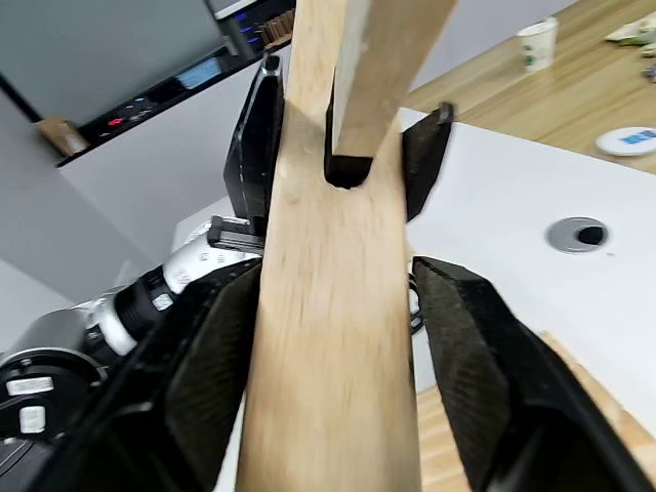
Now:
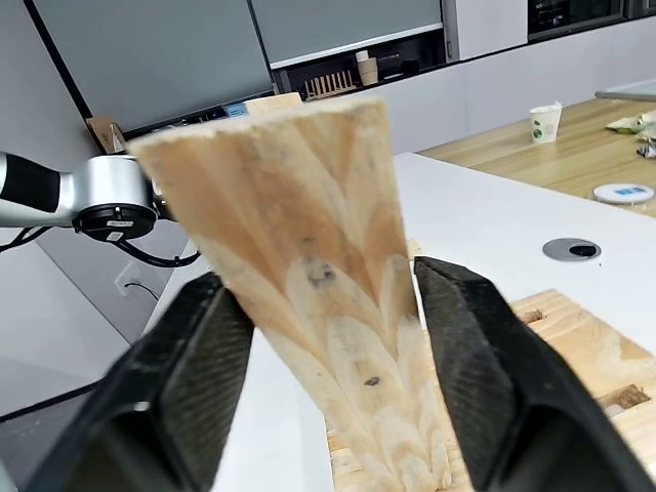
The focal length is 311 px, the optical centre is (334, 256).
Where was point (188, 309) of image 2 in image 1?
on the gripper
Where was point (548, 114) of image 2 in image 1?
[540, 35]
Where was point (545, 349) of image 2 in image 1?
on the gripper
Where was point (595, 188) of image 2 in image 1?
[598, 136]
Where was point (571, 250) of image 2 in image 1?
[577, 236]
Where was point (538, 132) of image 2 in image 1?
[530, 59]
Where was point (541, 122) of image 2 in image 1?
[533, 46]
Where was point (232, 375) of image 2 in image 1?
on the gripper
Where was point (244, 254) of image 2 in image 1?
moved
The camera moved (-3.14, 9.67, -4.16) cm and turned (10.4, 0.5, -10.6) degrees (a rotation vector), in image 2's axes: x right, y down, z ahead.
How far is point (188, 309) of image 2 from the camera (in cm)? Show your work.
Match in image 1: it moves with the camera, so can't triangulate
Depth by eye ≈ 6.5 cm
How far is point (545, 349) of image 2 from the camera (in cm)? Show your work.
Match in image 1: it moves with the camera, so can't triangulate
Depth by eye ≈ 5.8 cm
